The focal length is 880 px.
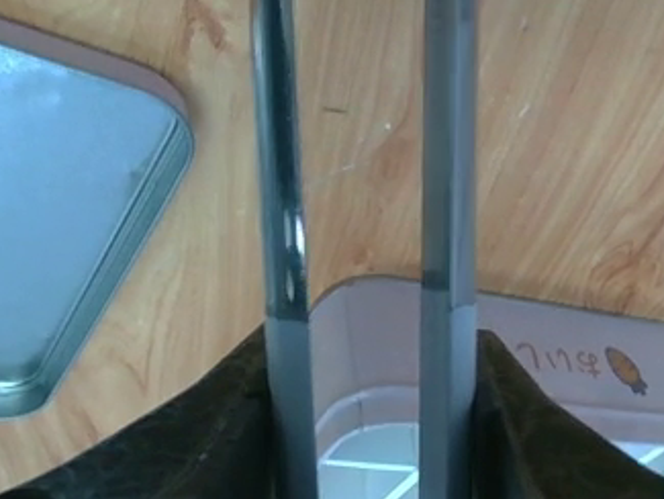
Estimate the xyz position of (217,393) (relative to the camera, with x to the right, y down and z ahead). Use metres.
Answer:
(-0.014, 0.018, 0.109)

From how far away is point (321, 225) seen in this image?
29.0 centimetres

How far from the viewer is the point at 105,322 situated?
12.80 inches

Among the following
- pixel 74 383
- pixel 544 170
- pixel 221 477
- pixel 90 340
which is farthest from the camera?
pixel 74 383

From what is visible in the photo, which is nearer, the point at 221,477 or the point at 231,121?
the point at 221,477

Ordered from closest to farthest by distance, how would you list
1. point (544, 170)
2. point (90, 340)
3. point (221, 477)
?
point (221, 477) < point (544, 170) < point (90, 340)

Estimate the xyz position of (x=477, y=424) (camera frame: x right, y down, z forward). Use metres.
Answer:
(0.017, 0.020, 0.101)

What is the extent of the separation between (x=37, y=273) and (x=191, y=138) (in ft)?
0.288

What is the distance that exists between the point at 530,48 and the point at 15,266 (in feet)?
0.576

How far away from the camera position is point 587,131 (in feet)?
0.868

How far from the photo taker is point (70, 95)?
23.2cm

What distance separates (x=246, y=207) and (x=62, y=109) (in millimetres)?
67

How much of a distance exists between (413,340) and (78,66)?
14.5 cm

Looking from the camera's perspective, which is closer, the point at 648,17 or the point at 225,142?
the point at 648,17

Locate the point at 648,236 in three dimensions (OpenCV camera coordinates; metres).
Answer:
(0.116, -0.005, 0.311)

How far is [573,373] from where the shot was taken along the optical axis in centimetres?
32.5

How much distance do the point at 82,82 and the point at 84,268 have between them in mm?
84

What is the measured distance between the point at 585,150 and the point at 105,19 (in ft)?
0.483

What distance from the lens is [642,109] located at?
0.848 ft

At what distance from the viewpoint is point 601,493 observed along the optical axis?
0.074 m

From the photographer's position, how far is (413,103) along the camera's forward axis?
250mm

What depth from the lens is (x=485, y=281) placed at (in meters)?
0.324
